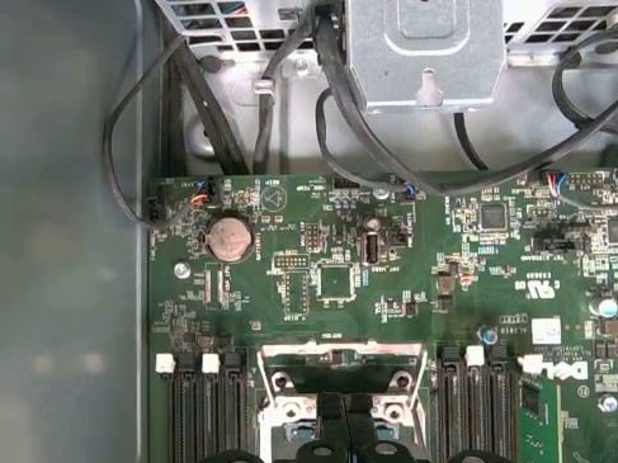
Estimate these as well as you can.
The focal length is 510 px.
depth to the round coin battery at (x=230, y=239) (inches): 9.1
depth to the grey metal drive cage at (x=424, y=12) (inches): 6.1
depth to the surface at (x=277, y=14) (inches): 8.2
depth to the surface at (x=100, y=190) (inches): 7.8
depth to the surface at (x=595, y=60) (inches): 9.8
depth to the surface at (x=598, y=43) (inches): 9.5
